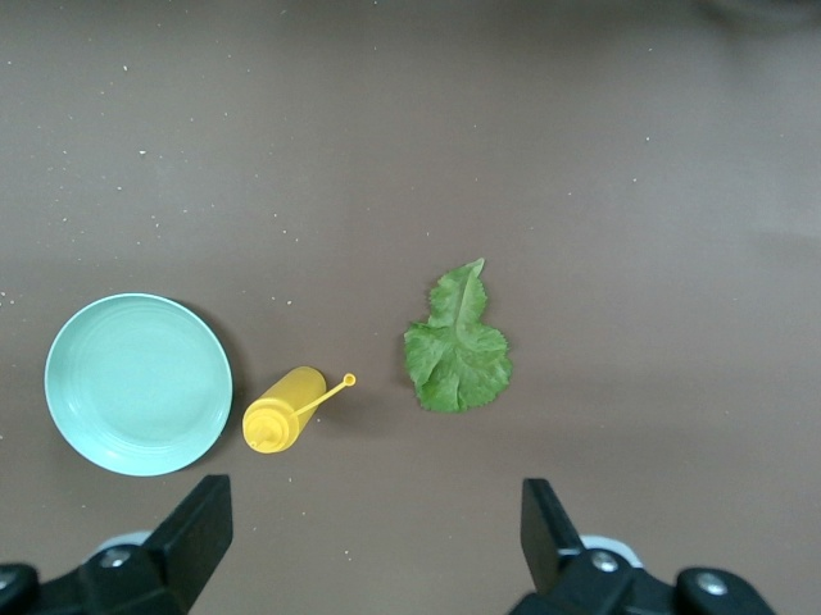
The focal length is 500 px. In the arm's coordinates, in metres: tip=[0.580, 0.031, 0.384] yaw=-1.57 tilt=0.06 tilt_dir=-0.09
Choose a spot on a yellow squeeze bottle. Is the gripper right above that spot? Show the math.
Yellow squeeze bottle: pixel (277, 417)
Spot straight below the gripper: (399, 344)
Offset right in the picture ~ -0.095 m
Offset up in the picture ~ -0.038 m
Picture right, in the arm's axes = (cos(yaw), sin(yaw)) = (cos(-1.57), sin(-1.57)) = (0.001, -1.000)
Picture up, in the arm's axes = (-sin(yaw), cos(yaw)) = (1.000, 0.001)
Move = offset right * picture right + offset up * picture up = -0.095 * (0.001, -1.000) + (-0.038) * (1.000, 0.001) = (-0.038, 0.095) m
Target = tip + move = (0.580, 0.031) + (-0.038, 0.095) = (0.542, 0.126) m
Distance to move = sqrt((-0.038)**2 + 0.095**2) = 0.102 m
Lined up (within 0.02 m)? 0.102 >= 0.02, so no
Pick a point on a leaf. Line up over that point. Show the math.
Leaf: pixel (457, 364)
Spot straight below the gripper: (399, 344)
Offset right in the picture ~ 0.062 m
Offset up in the picture ~ -0.020 m
Picture right, in the arm's axes = (cos(yaw), sin(yaw)) = (cos(-1.57), sin(-1.57)) = (0.001, -1.000)
Picture up, in the arm's axes = (-sin(yaw), cos(yaw)) = (1.000, 0.001)
Move = offset right * picture right + offset up * picture up = 0.062 * (0.001, -1.000) + (-0.020) * (1.000, 0.001) = (-0.020, -0.062) m
Target = tip + move = (0.580, 0.031) + (-0.020, -0.062) = (0.560, -0.031) m
Distance to move = sqrt((-0.020)**2 + (-0.062)**2) = 0.065 m
Already lined up (within 0.02 m)? 0.065 >= 0.02, so no
